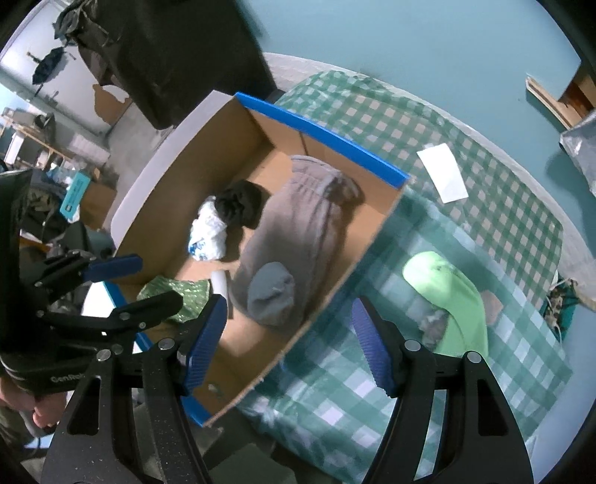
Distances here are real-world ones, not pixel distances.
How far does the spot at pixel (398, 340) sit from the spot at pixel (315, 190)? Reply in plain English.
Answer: The real-world distance between the spot at pixel (315, 190) and the spot at pixel (398, 340) is approximately 192 millimeters.
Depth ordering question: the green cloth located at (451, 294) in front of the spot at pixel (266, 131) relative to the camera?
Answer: yes
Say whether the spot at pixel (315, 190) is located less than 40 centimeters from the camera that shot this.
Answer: yes
